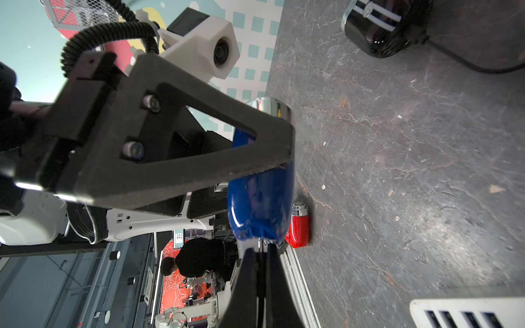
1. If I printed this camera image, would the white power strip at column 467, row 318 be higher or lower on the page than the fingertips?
lower
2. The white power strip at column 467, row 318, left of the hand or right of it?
right
